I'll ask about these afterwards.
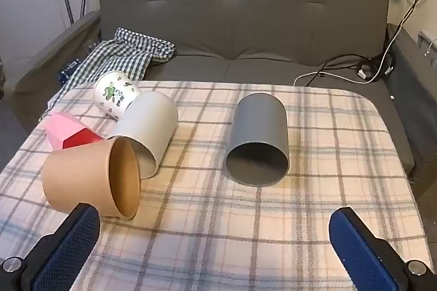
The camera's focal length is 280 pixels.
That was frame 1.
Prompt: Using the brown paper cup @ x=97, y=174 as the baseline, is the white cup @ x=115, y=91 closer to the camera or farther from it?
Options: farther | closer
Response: farther

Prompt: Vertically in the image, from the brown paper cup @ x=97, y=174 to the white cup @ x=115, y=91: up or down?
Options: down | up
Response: up

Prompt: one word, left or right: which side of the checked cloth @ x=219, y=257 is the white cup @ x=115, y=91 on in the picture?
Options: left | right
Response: left

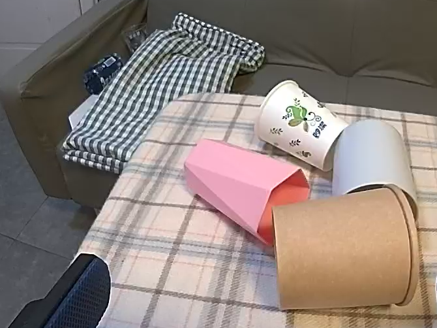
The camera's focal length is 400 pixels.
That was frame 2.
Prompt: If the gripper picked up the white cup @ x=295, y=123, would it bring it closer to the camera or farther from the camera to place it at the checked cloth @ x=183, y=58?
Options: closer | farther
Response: farther

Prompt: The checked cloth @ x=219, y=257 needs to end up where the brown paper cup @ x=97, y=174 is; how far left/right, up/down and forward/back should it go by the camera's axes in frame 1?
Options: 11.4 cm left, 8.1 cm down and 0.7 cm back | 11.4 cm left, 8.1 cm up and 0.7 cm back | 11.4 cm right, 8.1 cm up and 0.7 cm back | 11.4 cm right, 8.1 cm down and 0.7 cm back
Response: 11.4 cm left, 8.1 cm up and 0.7 cm back

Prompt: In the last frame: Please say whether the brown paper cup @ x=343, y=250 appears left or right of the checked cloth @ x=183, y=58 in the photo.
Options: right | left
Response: right

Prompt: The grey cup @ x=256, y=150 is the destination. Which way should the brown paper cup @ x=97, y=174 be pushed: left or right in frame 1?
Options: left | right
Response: right

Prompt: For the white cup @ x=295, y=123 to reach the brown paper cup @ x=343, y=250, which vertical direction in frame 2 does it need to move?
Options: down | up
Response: down

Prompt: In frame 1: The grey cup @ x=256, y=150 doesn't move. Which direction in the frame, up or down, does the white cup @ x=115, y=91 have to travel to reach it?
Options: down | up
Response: down

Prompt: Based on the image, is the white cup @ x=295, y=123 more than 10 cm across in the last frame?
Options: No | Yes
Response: No

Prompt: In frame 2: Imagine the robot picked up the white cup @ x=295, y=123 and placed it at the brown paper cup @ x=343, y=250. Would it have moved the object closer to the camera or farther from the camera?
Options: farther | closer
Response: closer

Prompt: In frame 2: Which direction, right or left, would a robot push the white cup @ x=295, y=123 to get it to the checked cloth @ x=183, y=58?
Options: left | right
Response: left

